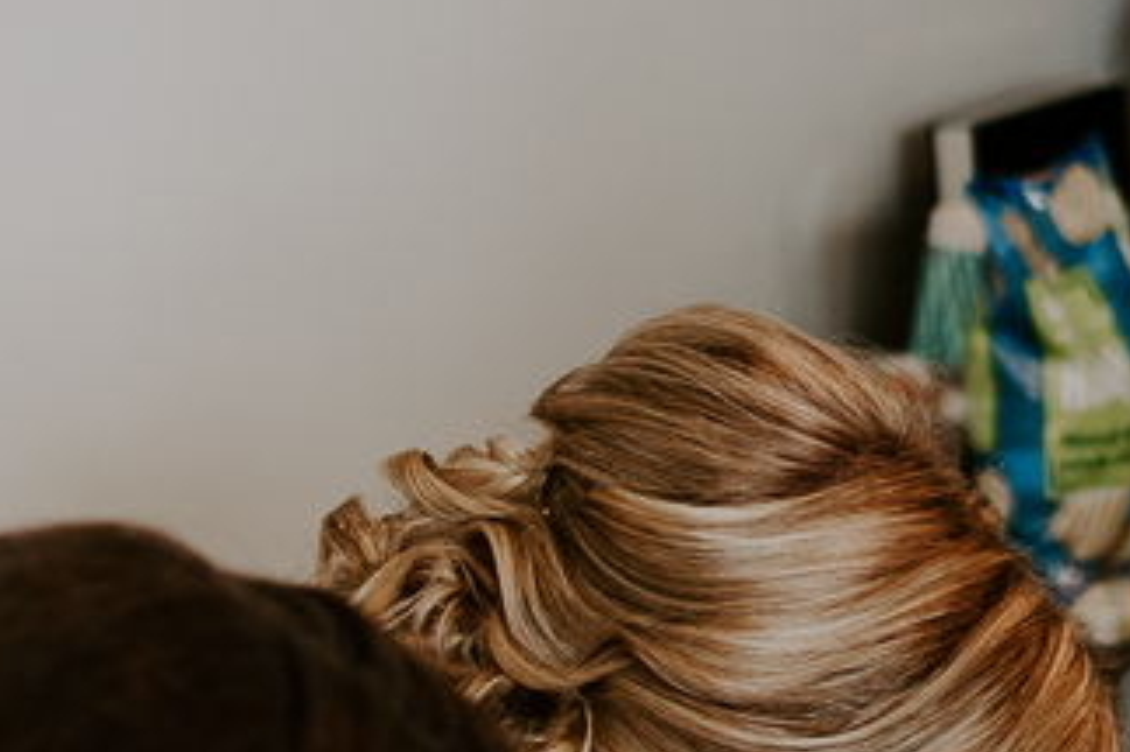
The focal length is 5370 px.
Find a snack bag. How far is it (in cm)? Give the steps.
Location: (1065, 369)
Endpoints: (1051, 162), (1072, 596)
Apparent size = sqrt((1072 - 1051)**2 + (596 - 162)**2) = 435 px
True size ~ 20.9 cm
Depth = focal length * true size / apparent size = 5370 * 20.9 / 435 = 258.0 cm
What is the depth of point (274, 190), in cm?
231.0
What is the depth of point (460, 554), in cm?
186.9
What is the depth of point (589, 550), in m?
1.84
